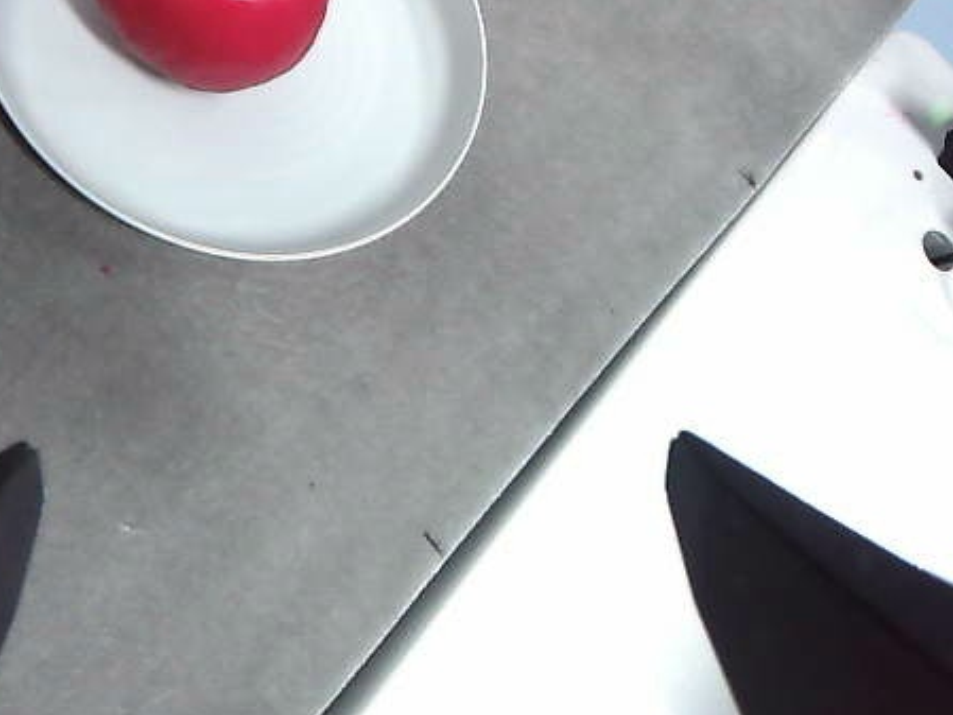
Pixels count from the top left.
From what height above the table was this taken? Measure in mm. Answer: 310 millimetres.
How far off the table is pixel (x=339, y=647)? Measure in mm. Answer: 0 millimetres.
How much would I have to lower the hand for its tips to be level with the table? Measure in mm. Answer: 192 millimetres.
